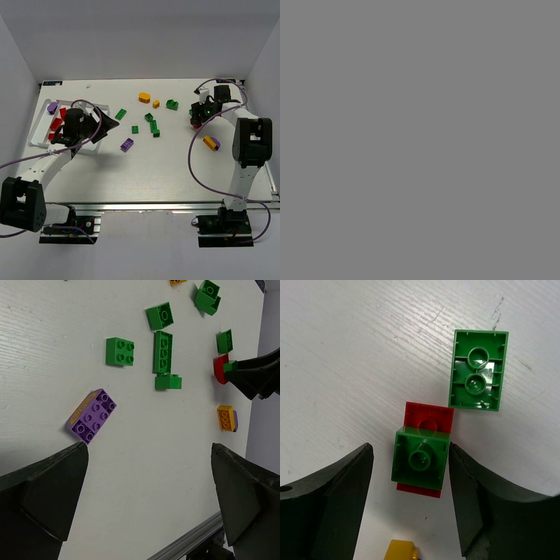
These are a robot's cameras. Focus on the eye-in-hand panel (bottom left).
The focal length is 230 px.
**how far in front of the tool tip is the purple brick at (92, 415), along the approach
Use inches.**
4 inches

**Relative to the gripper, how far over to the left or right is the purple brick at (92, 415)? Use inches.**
3 inches left

